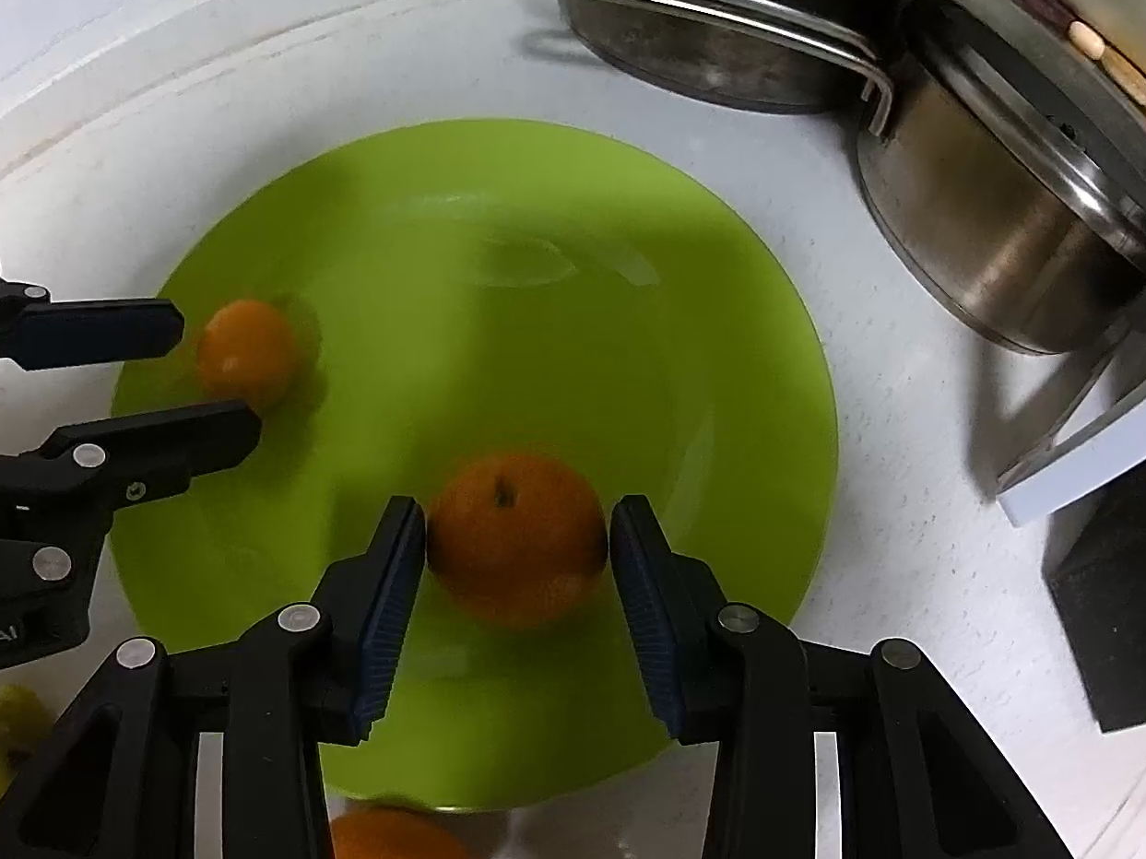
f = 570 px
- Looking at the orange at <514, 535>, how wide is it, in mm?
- 35 mm
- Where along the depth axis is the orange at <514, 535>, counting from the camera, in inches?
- 3.9 in
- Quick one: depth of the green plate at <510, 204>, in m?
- 0.198 m
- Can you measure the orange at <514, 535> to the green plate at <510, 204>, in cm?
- 13.2 cm
